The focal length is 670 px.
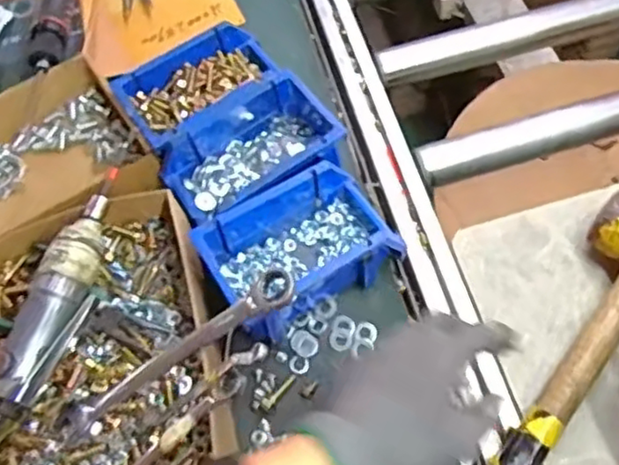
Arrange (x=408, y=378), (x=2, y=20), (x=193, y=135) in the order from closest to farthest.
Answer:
(x=408, y=378), (x=193, y=135), (x=2, y=20)

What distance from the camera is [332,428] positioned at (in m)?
0.402

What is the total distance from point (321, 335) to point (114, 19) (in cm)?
45.1

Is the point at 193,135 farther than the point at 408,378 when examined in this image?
Yes

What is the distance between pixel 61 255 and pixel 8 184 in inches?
8.15

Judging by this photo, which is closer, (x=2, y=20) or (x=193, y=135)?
(x=193, y=135)

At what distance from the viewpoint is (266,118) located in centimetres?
67.6

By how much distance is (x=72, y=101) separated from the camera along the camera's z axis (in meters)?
0.737

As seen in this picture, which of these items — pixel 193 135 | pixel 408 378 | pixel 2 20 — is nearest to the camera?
pixel 408 378

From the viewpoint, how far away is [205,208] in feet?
2.135

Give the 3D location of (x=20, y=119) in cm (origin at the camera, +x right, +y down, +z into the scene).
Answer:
(-30.6, -12.3, 72.8)

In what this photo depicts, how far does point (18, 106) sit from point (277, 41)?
281 mm

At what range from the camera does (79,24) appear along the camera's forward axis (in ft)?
2.686

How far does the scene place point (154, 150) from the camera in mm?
633

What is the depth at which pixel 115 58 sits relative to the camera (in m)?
0.740

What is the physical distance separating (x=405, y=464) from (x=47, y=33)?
1.903 feet

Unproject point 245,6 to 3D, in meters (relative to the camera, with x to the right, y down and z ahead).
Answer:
(-0.075, -0.267, 0.774)

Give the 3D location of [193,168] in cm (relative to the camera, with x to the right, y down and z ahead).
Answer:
(-11.2, -6.4, 66.0)

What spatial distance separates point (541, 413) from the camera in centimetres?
52.6

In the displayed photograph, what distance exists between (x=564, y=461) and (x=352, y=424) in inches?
9.20

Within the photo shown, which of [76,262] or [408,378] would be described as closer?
[408,378]

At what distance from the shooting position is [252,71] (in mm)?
688
